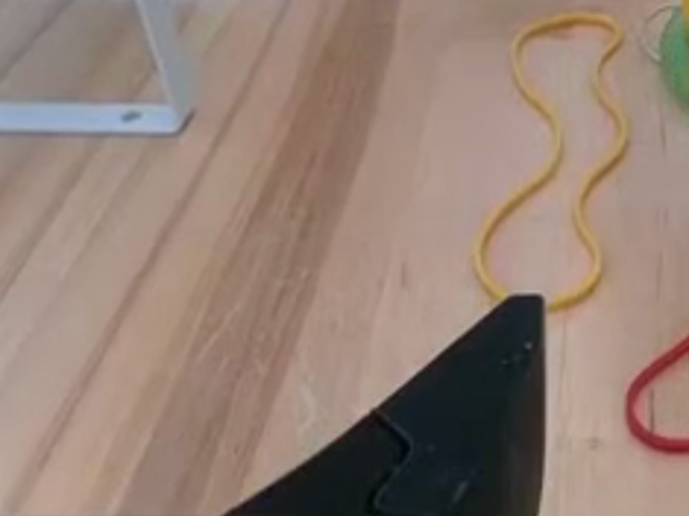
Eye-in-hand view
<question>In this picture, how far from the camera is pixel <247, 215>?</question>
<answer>11.8 inches</answer>
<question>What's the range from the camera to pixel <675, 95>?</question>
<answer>12.1 inches</answer>
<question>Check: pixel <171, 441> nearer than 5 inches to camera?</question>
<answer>no</answer>
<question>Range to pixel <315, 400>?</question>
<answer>9.6 inches</answer>
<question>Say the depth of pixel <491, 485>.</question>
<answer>2.9 inches</answer>
